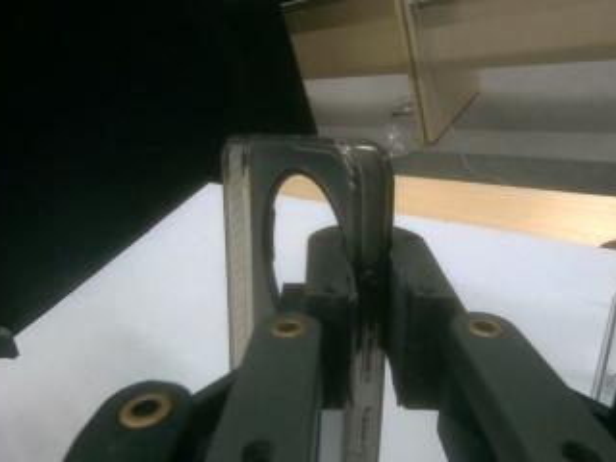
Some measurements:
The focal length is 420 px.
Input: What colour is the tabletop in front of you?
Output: White.
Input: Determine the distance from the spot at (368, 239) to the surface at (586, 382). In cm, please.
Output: ~24.5 cm.
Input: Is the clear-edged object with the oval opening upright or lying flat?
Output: It is upright, held between your gripper's jaws.
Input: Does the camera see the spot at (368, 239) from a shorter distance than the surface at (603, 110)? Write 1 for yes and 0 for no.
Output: 1
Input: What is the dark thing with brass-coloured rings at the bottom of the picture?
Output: It is your gripper, with its two jaws reaching forward.
